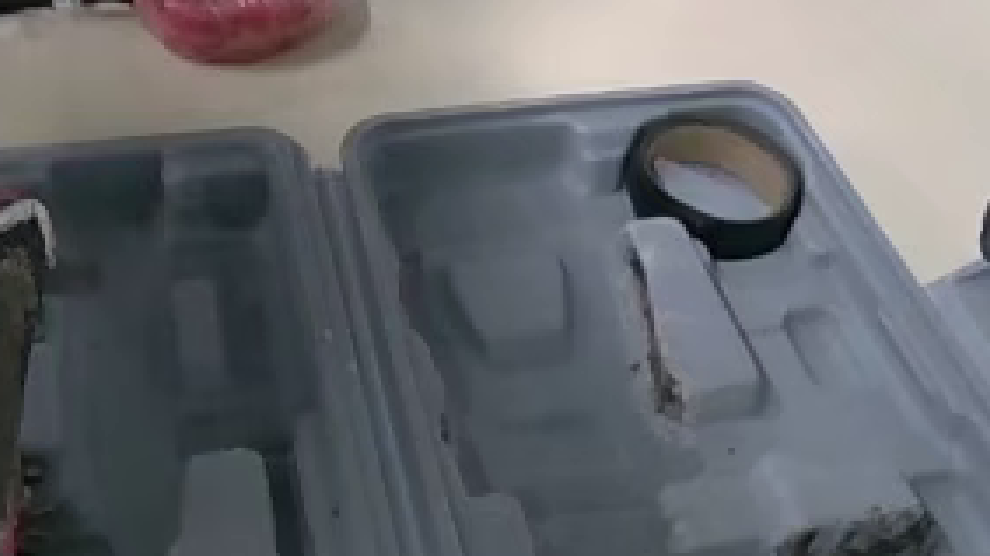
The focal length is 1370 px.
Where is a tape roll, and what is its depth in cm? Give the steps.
Position in the image: (725, 180)
Opposite edges: (635, 144), (792, 222)
Apparent size = √((792 - 635)² + (222 - 144)²) = 175 px
True size ≈ 4.1 cm
Depth = focal length · true size / apparent size = 1370 · 4.1 / 175 = 32.1 cm
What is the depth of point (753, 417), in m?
0.280
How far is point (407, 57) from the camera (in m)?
0.396
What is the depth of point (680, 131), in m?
0.337
